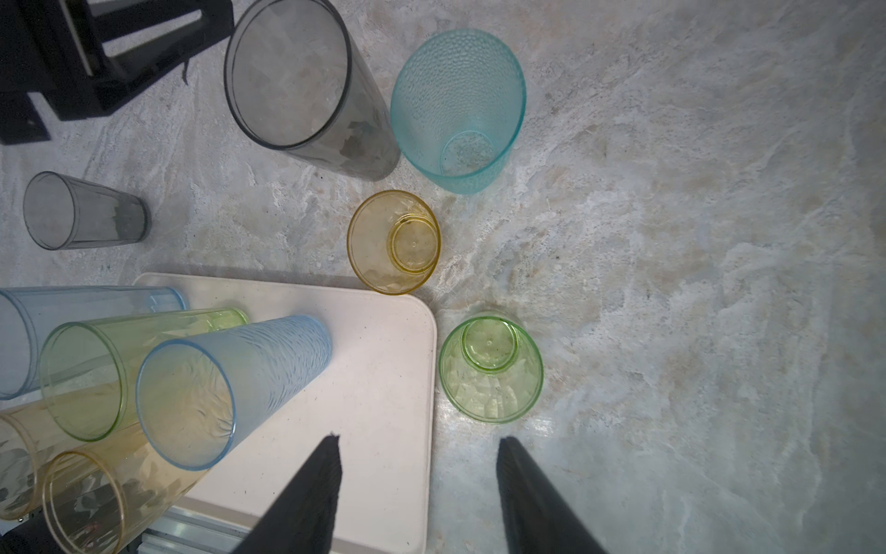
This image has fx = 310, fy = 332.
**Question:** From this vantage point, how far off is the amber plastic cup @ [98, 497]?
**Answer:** 0.260 metres

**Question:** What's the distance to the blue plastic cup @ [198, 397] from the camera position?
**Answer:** 0.254 metres

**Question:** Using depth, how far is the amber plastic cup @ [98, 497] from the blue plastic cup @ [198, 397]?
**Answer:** 0.121 metres

